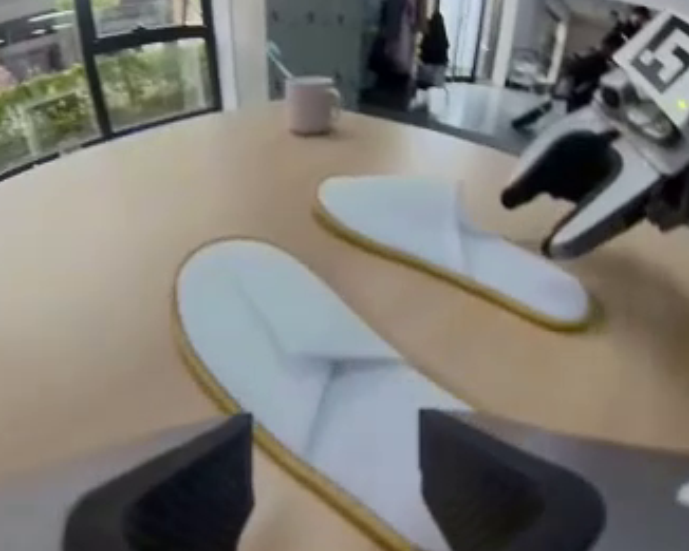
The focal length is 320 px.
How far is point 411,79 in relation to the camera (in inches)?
110.44

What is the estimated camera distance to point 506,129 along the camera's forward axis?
8.307ft

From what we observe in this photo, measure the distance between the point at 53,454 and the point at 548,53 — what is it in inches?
315.88

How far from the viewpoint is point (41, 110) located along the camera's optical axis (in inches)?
55.28

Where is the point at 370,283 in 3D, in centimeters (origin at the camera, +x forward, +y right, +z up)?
(23.2, 1.9, -0.6)

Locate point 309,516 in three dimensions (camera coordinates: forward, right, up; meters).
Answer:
(0.117, -0.013, -0.102)

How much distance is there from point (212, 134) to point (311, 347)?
1.690 ft

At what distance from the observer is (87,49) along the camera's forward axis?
4.475 ft

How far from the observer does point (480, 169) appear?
0.424 metres

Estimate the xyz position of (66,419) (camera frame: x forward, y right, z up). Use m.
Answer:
(0.132, -0.151, -0.082)

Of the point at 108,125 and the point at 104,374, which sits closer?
the point at 104,374

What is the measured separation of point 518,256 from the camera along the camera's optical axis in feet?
0.868

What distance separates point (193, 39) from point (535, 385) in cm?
279.7

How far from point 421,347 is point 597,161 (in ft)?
0.697

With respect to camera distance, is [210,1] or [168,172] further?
[210,1]

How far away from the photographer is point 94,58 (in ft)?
4.675

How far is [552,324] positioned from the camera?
20.4 cm

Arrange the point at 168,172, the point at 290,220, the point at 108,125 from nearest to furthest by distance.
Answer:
the point at 290,220 → the point at 168,172 → the point at 108,125

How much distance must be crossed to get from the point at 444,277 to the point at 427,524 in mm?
166

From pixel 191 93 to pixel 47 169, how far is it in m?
2.210

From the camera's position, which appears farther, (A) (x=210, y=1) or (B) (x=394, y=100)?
(B) (x=394, y=100)

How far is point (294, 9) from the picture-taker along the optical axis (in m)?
1.604

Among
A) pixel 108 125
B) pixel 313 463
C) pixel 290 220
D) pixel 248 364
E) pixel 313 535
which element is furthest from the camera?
pixel 108 125
